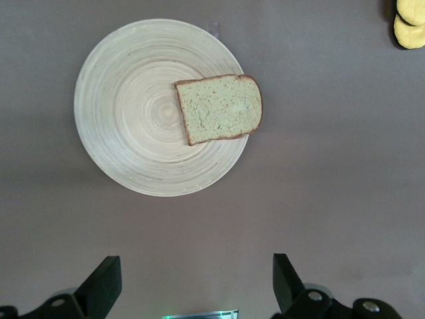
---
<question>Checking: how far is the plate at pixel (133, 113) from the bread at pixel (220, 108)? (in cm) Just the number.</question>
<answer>15.7</answer>
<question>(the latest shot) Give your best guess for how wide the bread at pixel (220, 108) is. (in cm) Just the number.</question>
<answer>14.2</answer>
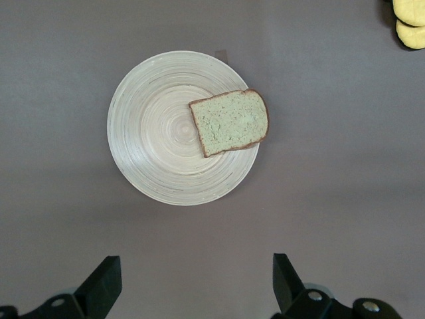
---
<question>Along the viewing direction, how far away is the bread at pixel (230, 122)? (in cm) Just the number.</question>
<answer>49.6</answer>
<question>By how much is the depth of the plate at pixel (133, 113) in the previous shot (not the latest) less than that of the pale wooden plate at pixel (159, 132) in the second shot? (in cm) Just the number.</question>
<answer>7.0</answer>
